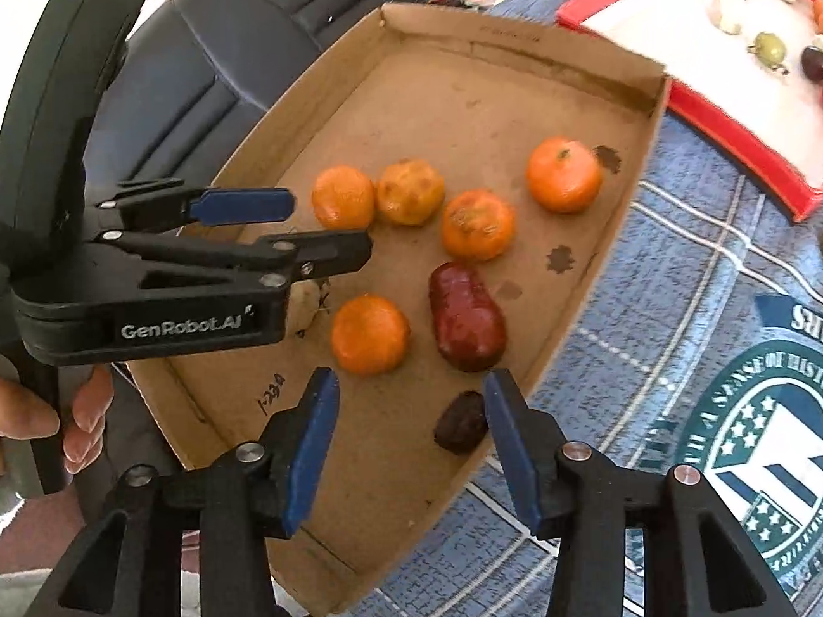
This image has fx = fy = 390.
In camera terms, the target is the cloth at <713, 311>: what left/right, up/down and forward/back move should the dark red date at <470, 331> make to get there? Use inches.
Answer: 4.5 inches to the right; 0.2 inches up; 0.4 inches back
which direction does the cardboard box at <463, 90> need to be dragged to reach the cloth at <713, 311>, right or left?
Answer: right
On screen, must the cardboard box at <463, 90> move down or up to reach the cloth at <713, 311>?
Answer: down
